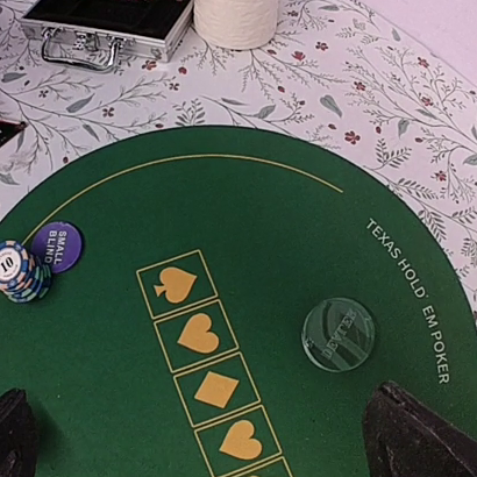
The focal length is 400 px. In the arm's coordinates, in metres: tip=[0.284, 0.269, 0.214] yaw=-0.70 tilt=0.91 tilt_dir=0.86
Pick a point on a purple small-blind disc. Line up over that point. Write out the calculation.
Purple small-blind disc: pixel (57, 242)
Going straight down, the gripper lands at: (199, 404)
Offset right in the image: about -0.119 m
Offset up in the image: about 0.132 m
Image right, in the arm's axes = (cos(yaw), sin(yaw)) = (cos(-0.70), sin(-0.70)) = (0.765, -0.644)
Image up, in the arm's axes = (-sin(yaw), cos(yaw)) = (0.644, 0.765)
Move = offset right * image right + offset up * image up = -0.119 * (0.765, -0.644) + 0.132 * (0.644, 0.765) = (-0.006, 0.178) m
Goal = tip + move = (0.284, 0.269) + (-0.006, 0.178) = (0.278, 0.447) m
Distance to move = sqrt((-0.006)^2 + 0.178^2) = 0.178 m
Lined up before moving (within 0.02 m)? 0.178 >= 0.02, so no
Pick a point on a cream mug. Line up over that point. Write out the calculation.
Cream mug: pixel (248, 8)
Going straight down, the gripper lands at: (199, 404)
Offset right in the image: about 0.062 m
Offset up in the image: about 0.369 m
Image right, in the arm's axes = (cos(yaw), sin(yaw)) = (cos(-0.70), sin(-0.70)) = (0.765, -0.644)
Image up, in the arm's axes = (-sin(yaw), cos(yaw)) = (0.644, 0.765)
Move = offset right * image right + offset up * image up = 0.062 * (0.765, -0.644) + 0.369 * (0.644, 0.765) = (0.285, 0.242) m
Goal = tip + move = (0.284, 0.269) + (0.285, 0.242) = (0.569, 0.511) m
Distance to move = sqrt(0.285^2 + 0.242^2) = 0.374 m
Lined up before moving (within 0.02 m)? 0.374 >= 0.02, so no
